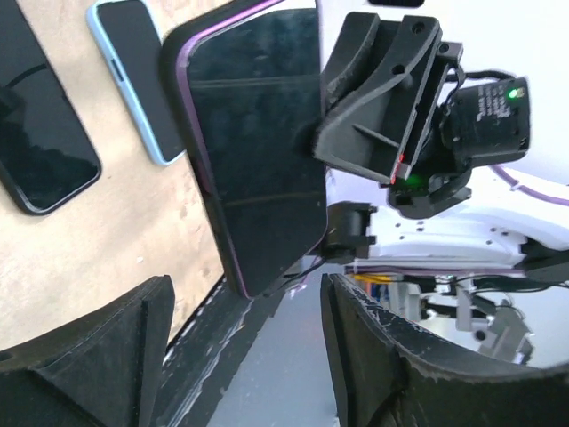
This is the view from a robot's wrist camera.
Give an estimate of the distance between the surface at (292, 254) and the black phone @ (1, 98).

21.4cm

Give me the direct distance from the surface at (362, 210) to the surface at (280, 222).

37.0cm

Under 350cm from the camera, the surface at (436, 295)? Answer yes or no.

yes

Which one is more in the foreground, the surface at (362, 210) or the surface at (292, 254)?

the surface at (292, 254)

